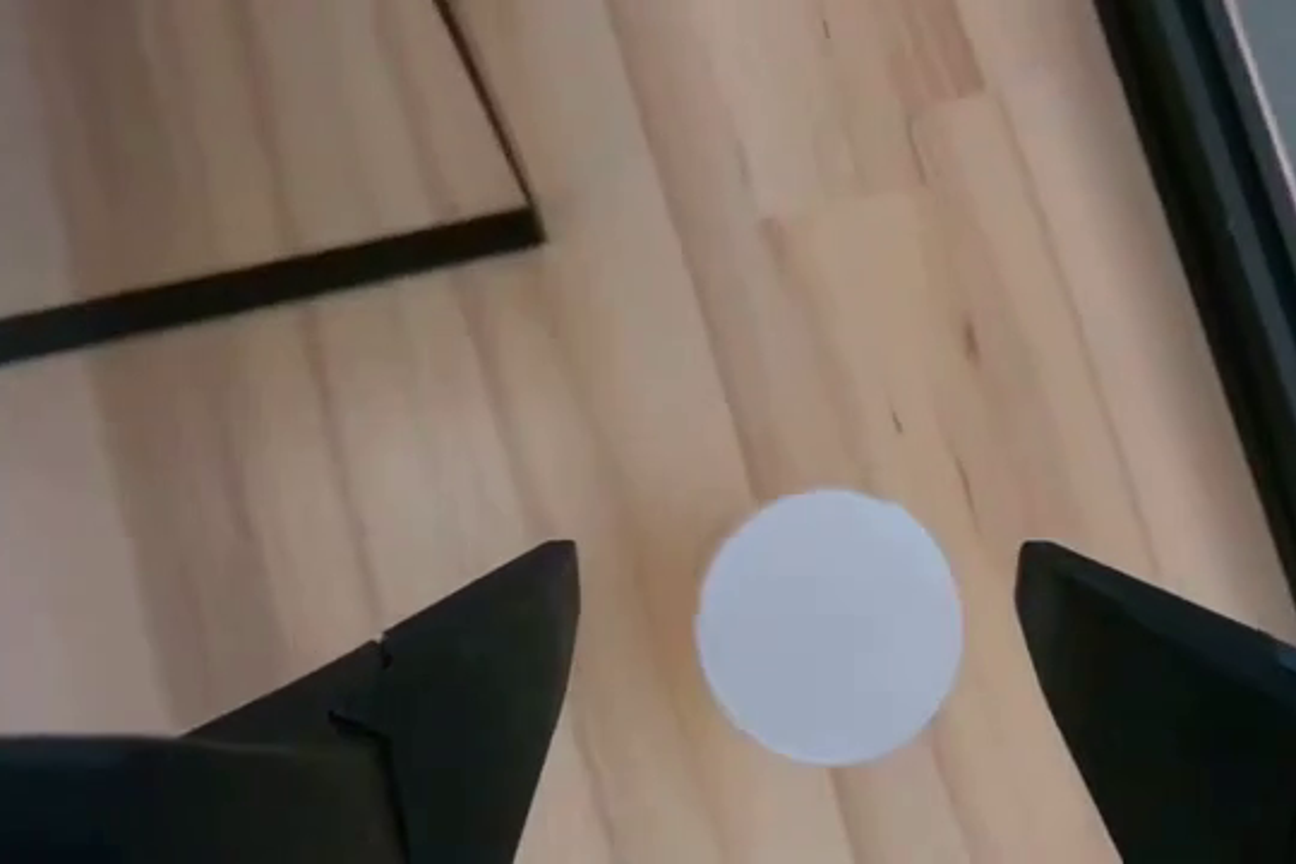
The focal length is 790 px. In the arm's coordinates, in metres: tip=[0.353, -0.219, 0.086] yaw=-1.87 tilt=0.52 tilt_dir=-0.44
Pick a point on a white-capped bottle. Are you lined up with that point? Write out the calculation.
White-capped bottle: pixel (829, 627)
Spot straight below the gripper: (785, 568)
Gap right in the image ≈ 0.008 m
Gap up in the image ≈ -0.010 m
Image right, in the arm's axes = (cos(yaw), sin(yaw)) = (cos(-1.87), sin(-1.87)) = (-0.295, -0.956)
Image up, in the arm's axes = (-sin(yaw), cos(yaw)) = (0.956, -0.295)
Move = gap right × image right + gap up × image up = 0.008 × (-0.295, -0.956) + (-0.010) × (0.956, -0.295) = (-0.012, -0.005) m
Target = tip + move = (0.353, -0.219) + (-0.012, -0.005) = (0.341, -0.224) m
Length of the move = √((-0.012)² + (-0.005)²) = 0.013 m
Lined up (within 0.02 m)? 0.013 < 0.02, so yes
